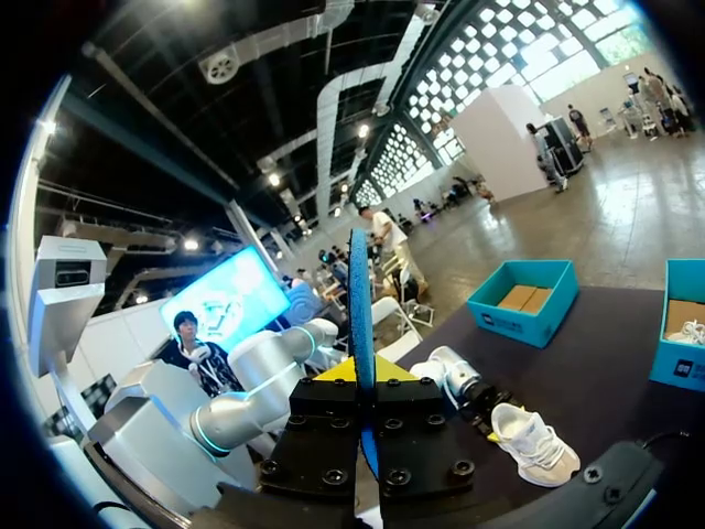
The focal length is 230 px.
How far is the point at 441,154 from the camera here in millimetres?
6682

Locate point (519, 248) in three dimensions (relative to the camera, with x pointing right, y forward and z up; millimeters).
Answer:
(2232, 2892, 333)

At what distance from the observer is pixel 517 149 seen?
4241mm

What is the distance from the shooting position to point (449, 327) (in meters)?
1.042

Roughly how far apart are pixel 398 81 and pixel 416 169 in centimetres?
306.7

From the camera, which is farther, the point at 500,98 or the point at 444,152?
the point at 444,152

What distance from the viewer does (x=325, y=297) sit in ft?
14.342

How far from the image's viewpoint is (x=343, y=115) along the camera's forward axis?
5.243 metres

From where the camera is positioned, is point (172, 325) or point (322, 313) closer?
point (172, 325)

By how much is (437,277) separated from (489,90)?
4741mm

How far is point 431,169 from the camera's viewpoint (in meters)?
6.997

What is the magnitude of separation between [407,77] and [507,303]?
23.914ft

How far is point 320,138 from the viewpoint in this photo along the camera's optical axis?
551.9 centimetres

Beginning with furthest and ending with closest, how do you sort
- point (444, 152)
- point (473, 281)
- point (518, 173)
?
point (444, 152)
point (518, 173)
point (473, 281)

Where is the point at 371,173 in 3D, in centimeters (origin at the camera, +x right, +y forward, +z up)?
(12.8, 742.4, 332.0)

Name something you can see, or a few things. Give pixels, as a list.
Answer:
- insole (360, 320)

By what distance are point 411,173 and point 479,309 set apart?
24.057ft

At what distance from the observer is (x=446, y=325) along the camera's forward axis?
107.9cm
